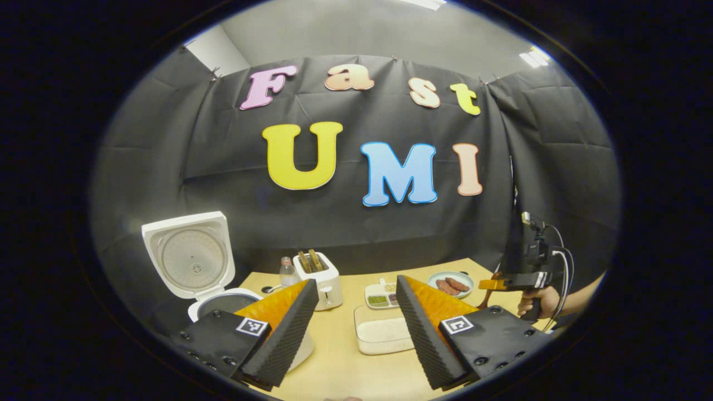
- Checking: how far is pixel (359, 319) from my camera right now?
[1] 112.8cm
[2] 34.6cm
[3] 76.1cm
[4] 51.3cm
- [4]
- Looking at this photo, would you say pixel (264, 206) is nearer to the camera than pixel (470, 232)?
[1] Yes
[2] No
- [1]
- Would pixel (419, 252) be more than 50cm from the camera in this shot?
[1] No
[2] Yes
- [2]
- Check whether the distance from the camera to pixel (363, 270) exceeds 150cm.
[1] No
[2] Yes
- [1]
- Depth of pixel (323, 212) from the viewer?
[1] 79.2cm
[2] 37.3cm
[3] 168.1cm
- [1]
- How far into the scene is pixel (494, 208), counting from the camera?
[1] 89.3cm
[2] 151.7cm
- [1]
